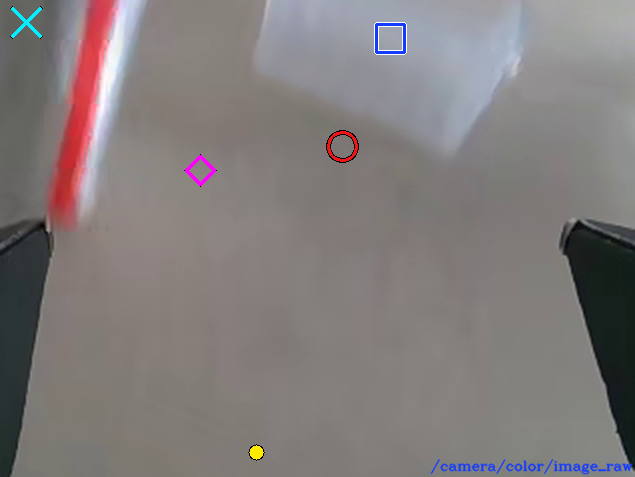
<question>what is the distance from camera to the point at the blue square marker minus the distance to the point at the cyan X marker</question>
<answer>0.128 m.</answer>
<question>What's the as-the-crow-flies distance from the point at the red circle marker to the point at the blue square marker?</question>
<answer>0.048 m.</answer>
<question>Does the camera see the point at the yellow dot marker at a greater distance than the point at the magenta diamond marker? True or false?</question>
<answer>False.</answer>
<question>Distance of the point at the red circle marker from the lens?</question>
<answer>0.281 m.</answer>
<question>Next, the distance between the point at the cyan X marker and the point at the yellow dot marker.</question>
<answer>0.108 m.</answer>
